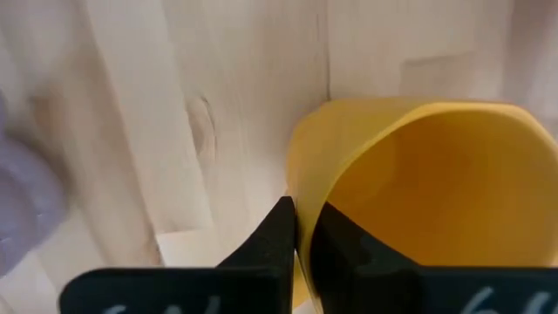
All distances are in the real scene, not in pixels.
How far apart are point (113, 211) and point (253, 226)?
3.99 inches

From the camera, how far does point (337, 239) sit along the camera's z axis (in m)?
0.072

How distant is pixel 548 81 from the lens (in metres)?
0.194

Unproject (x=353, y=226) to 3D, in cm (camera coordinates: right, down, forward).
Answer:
(2.1, 1.9, 8.0)

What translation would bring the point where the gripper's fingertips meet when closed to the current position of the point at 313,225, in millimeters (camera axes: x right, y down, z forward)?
(0, 1, -26)

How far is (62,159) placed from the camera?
0.608 feet

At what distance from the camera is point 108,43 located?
16.2 centimetres

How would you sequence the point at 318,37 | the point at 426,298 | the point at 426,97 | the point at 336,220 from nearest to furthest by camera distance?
the point at 426,298
the point at 336,220
the point at 318,37
the point at 426,97

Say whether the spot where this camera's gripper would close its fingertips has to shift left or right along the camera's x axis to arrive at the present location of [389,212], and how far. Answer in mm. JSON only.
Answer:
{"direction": "right", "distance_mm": 52}

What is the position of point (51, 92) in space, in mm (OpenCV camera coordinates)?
(-137, -40, 169)

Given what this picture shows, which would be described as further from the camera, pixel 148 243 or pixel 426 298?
pixel 148 243

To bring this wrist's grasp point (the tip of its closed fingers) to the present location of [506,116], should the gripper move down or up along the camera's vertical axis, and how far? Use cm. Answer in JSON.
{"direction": "up", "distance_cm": 3.2}

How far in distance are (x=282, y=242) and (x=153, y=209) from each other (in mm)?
164

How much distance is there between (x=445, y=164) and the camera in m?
0.133

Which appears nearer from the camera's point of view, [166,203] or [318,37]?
[318,37]

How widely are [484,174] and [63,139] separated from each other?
23.3 centimetres

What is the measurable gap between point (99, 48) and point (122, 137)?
5.4 centimetres

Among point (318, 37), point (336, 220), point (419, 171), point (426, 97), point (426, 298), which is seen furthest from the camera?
point (426, 97)

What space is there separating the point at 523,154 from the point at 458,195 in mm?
38

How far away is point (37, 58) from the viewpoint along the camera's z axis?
162mm

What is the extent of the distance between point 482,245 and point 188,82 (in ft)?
0.569

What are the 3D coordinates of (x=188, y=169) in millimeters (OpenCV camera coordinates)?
(-61, 7, 196)

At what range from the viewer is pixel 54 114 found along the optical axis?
0.174 m

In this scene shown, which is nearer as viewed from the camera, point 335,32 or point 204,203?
point 335,32

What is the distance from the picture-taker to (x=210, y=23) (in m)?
0.163

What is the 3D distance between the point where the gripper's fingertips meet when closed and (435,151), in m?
0.075

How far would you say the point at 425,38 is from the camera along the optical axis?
176 millimetres
